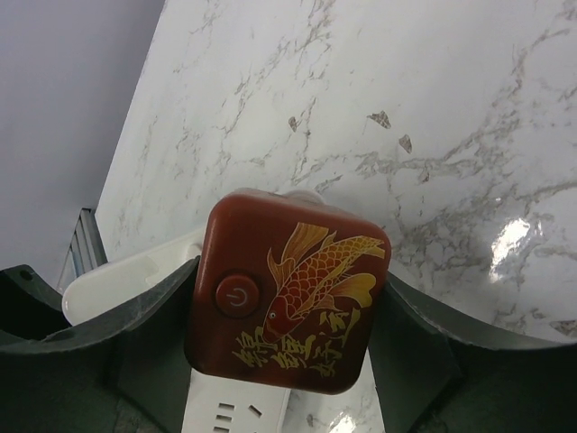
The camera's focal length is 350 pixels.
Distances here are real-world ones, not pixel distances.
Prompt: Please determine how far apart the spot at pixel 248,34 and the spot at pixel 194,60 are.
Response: 8.4cm

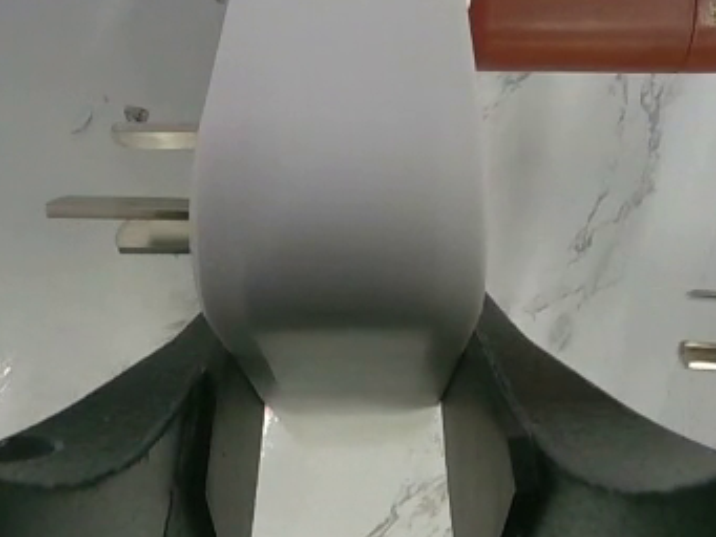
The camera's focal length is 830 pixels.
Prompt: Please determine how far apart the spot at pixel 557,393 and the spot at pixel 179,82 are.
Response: 11.4cm

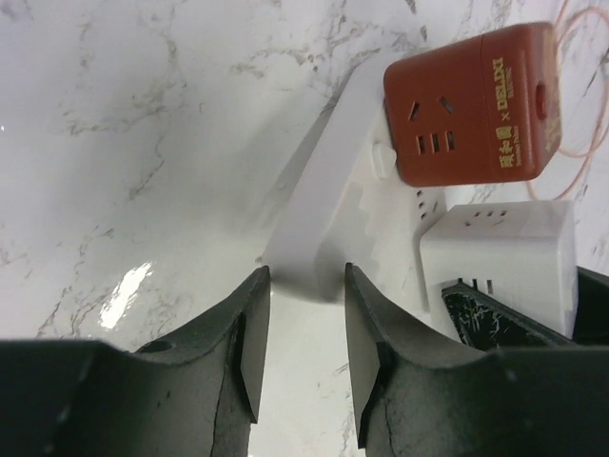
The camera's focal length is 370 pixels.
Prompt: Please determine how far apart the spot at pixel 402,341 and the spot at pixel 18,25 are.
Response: 15.3cm

